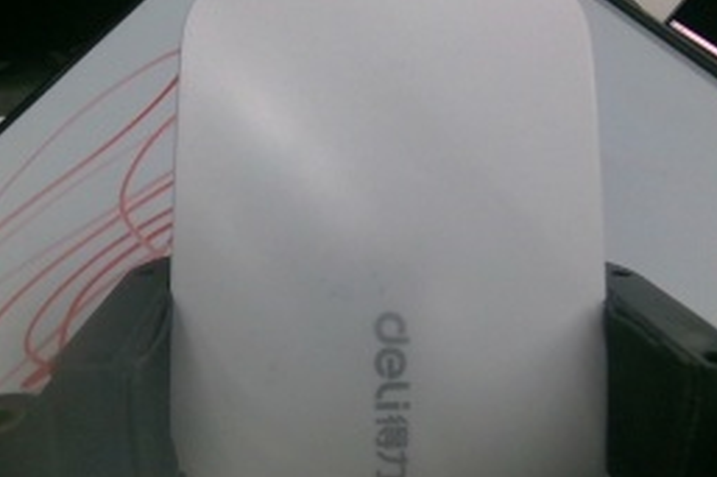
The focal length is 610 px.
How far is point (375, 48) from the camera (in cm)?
8.9
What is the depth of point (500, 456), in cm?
8.1
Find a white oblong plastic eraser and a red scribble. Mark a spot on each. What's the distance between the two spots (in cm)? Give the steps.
White oblong plastic eraser: at (389, 244), depth ~ 8.4 cm
Red scribble: at (71, 224), depth ~ 17.3 cm
Gap across the image ~ 8.1 cm
Depth gap = 17.3 - 8.4 = 8.9 cm
Total distance = sqrt(gap across the image**2 + depth gap**2) = sqrt(8.1**2 + 8.9**2) = 12.0 cm
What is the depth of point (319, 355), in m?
0.083
